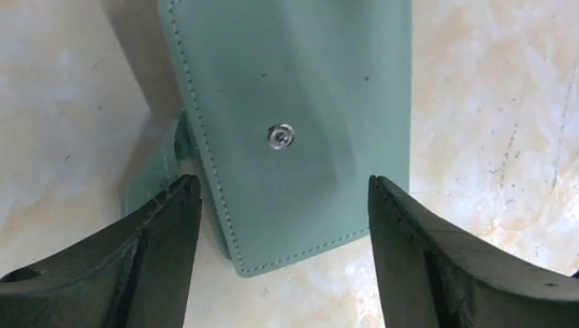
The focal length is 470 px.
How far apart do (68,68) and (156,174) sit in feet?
0.14

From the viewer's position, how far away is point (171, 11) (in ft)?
0.40

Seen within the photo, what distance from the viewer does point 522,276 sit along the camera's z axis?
82 millimetres

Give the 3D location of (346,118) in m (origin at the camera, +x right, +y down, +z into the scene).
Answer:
(0.018, -0.015, 0.150)

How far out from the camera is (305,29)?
13.2 cm

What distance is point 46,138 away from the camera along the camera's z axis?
14.1 cm

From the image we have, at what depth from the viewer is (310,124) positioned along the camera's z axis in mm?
146

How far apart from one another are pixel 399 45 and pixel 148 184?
0.309ft

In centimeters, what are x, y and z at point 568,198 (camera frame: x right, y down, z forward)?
(15.3, 1.9, 25.8)

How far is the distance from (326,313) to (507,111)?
0.13 m

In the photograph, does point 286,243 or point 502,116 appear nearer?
point 286,243

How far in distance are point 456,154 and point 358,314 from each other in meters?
0.09

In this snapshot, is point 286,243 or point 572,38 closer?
point 286,243

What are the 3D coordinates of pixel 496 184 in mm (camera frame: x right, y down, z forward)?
(102, 10, 230)

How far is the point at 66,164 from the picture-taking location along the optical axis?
5.70 inches

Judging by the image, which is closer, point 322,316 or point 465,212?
point 322,316

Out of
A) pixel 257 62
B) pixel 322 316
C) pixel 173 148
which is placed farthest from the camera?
pixel 322 316

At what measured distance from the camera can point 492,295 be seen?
0.223 ft

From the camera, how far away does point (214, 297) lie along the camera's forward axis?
0.585 ft

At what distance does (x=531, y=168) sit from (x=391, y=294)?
0.509 feet

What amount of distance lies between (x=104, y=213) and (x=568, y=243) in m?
0.25

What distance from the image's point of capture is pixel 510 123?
0.23 metres

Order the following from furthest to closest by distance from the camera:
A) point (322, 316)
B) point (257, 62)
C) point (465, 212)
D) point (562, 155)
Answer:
point (562, 155), point (465, 212), point (322, 316), point (257, 62)
